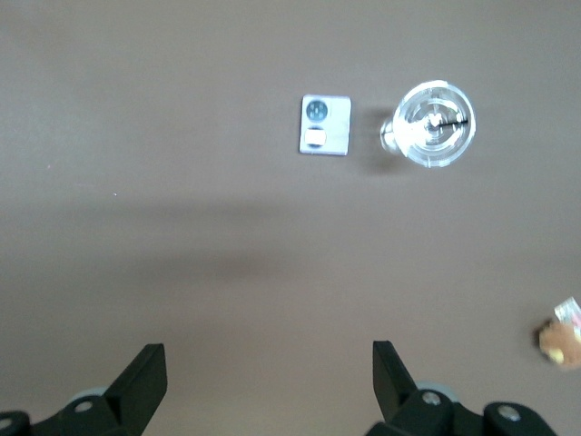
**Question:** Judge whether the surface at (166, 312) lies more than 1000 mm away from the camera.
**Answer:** No.

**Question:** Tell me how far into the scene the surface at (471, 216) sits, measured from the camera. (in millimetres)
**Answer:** 572 mm.

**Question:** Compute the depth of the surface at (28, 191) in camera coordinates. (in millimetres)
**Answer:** 562 mm.

